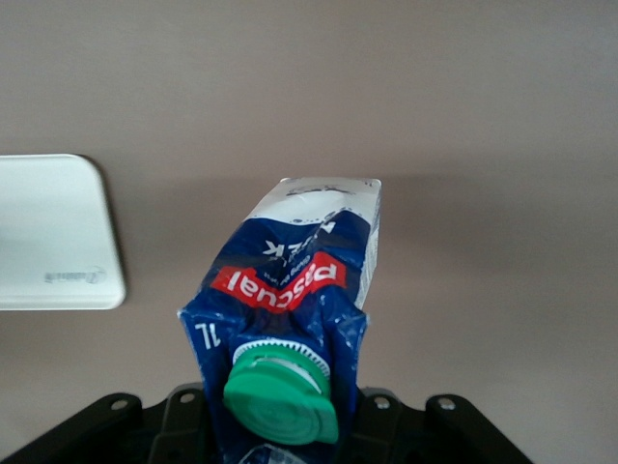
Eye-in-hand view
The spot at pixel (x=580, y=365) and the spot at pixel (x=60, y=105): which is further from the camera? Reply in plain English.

From the camera's viewpoint, the farther of the spot at pixel (x=580, y=365) and the spot at pixel (x=60, y=105) is the spot at pixel (x=580, y=365).

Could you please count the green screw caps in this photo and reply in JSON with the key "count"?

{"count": 1}

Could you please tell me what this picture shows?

The picture shows a crumpled blue, white and red Pascual package near a black gripper, with a white rounded-corner object at the left on a plain greyish-beige surface.

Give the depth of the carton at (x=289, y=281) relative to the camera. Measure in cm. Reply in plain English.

The range from the camera to the carton at (x=289, y=281) is 13.0 centimeters.

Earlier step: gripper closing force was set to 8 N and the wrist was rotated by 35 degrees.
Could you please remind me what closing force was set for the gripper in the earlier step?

The gripper closing force was set to 8 N.

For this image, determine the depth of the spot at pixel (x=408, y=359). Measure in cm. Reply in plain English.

The distance between the lens and the spot at pixel (x=408, y=359) is 55.9 centimeters.

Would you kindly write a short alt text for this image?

A crumpled blue and white package lies on a plain surface in front of a black gripper.

